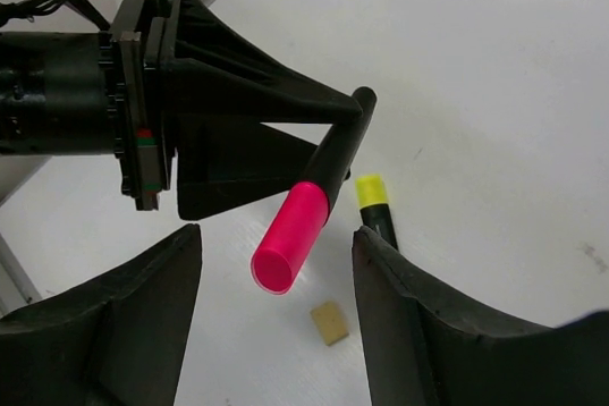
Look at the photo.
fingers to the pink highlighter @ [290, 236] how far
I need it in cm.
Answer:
About 0.7 centimeters straight-line.
